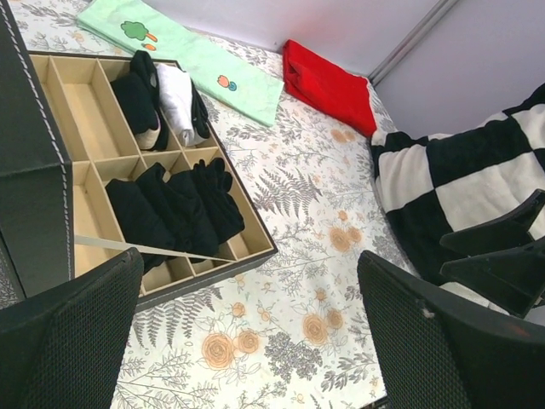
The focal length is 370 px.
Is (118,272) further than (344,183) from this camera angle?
No

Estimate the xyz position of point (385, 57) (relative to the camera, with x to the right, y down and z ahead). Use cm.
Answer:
(31.2, -40.7, 102.9)

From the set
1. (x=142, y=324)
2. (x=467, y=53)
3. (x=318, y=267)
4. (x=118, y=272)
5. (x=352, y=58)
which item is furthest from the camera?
(x=352, y=58)

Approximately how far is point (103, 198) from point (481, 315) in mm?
376

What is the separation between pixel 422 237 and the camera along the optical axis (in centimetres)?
65.1

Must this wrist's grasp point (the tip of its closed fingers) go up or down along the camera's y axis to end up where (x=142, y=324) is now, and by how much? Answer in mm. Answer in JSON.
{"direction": "down", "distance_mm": 107}

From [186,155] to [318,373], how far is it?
32.8 cm

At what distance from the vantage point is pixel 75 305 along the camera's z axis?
0.297 ft

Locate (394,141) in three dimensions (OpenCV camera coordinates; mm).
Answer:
(255, -131, 778)

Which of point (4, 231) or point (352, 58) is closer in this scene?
point (4, 231)

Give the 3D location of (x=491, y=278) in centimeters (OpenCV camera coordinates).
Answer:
(21.2, 7.1, 36.0)

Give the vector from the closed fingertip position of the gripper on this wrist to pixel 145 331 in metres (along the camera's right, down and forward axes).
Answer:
(-0.126, 0.114, 0.230)

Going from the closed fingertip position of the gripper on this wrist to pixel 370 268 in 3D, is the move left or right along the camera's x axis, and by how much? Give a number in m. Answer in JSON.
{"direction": "right", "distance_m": 0.045}

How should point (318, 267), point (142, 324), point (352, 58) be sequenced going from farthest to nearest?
point (352, 58) → point (318, 267) → point (142, 324)

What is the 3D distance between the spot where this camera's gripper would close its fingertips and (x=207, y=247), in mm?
268

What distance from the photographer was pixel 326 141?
2.458 feet

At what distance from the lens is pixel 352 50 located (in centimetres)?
96.0

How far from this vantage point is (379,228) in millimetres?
692

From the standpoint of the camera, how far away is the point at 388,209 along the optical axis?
71.1 cm

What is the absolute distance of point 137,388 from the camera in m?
0.348

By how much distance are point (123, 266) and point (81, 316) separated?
0.031m

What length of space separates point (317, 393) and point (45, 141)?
0.436 meters

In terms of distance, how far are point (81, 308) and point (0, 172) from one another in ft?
0.165

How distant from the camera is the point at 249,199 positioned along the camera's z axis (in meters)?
0.488

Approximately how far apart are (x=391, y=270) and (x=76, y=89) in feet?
1.671

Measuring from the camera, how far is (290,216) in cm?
58.5
